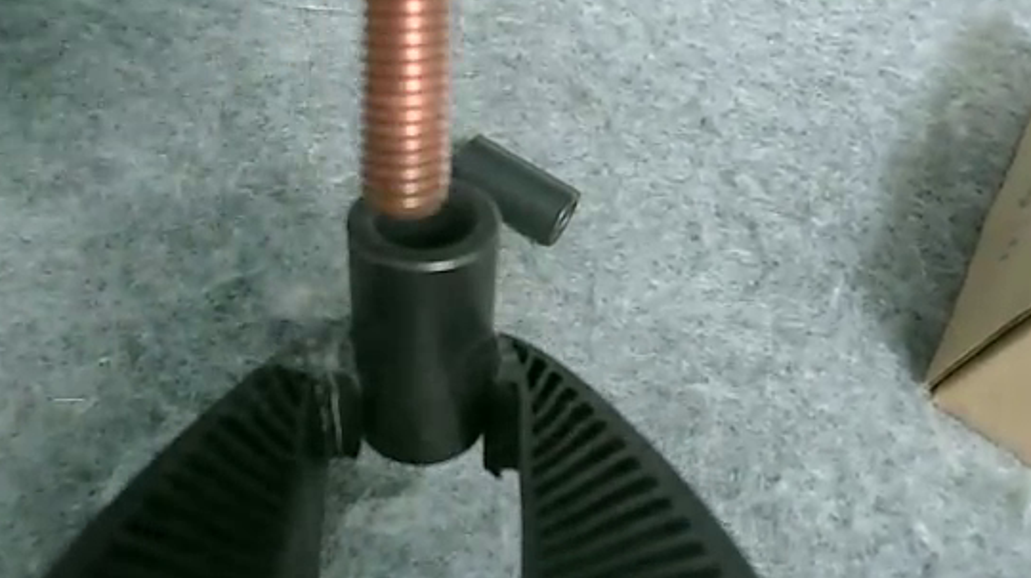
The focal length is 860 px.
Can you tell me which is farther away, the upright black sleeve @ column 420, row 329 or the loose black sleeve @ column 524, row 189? As for the upright black sleeve @ column 420, row 329 and the loose black sleeve @ column 524, row 189, the farther away is the loose black sleeve.
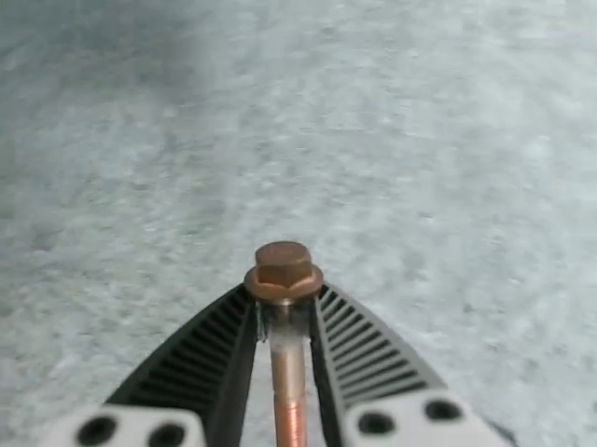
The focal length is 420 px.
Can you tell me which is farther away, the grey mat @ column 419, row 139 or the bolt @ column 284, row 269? As for the grey mat @ column 419, row 139 and the bolt @ column 284, row 269, the farther away is the grey mat.
